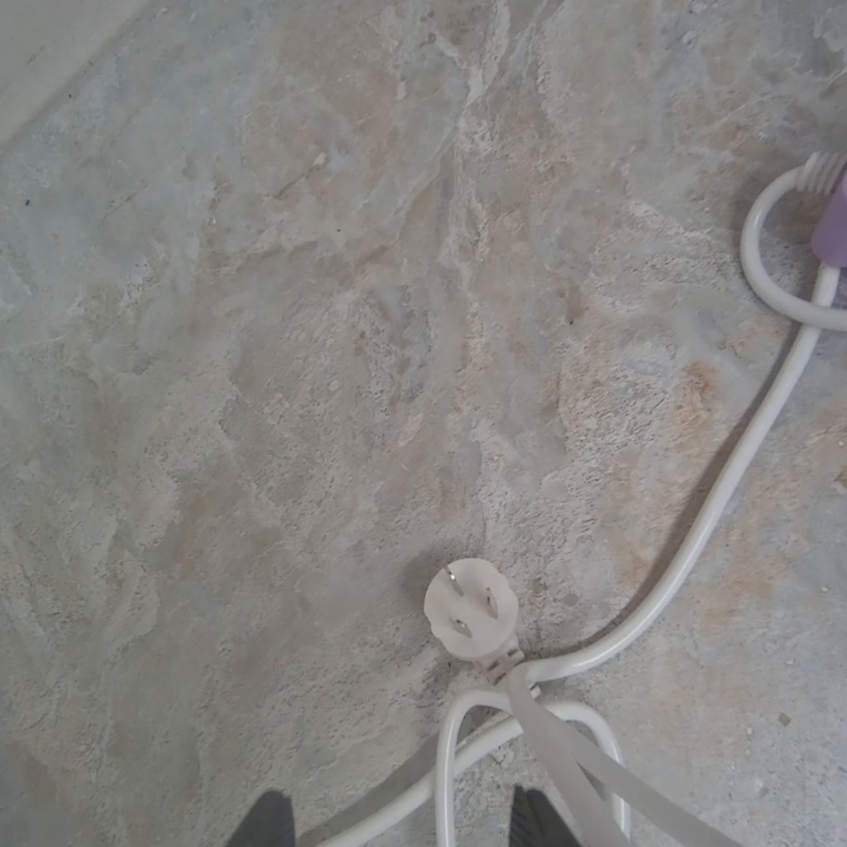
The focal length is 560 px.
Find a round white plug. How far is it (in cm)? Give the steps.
Position in the image: (470, 610)
Edges: (436, 574), (519, 657)
Apparent size = sqrt((519 - 436)^2 + (657 - 574)^2) = 117 px
Real size ≈ 4.4 cm
Depth = focal length * real size / apparent size = 560 * 4.4 / 117 = 21.1 cm
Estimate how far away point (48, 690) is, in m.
0.266
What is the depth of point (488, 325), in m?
0.253
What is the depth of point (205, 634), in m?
0.254
